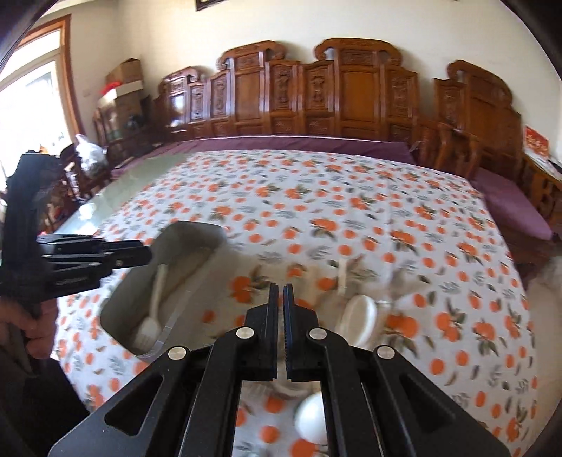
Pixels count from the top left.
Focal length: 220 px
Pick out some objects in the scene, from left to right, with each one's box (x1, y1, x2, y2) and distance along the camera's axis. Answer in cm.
carved wooden armchair: [92, 109, 155, 173]; 146.9 cm
white plastic fork: [133, 264, 168, 354]; 22.5 cm
carved wooden sofa: [155, 38, 420, 144]; 96.4 cm
white round object: [336, 295, 377, 349]; 21.6 cm

